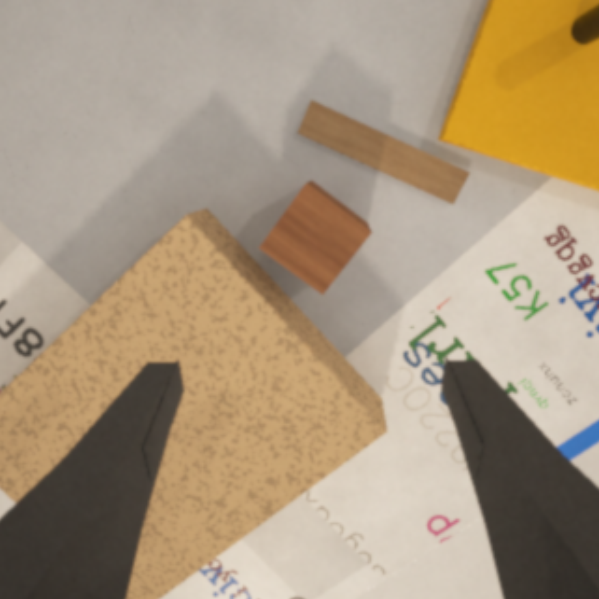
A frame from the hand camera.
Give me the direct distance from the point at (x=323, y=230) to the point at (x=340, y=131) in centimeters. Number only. 5.6
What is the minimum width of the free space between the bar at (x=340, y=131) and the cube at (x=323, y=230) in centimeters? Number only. 1.8
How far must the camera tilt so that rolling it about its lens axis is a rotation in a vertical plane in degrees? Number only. 73
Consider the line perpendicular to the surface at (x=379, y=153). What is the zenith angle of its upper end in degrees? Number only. 0
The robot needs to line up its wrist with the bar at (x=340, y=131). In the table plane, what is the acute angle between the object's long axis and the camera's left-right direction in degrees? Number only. 24
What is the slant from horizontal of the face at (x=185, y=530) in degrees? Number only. 0
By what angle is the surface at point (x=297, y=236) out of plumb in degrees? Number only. 90
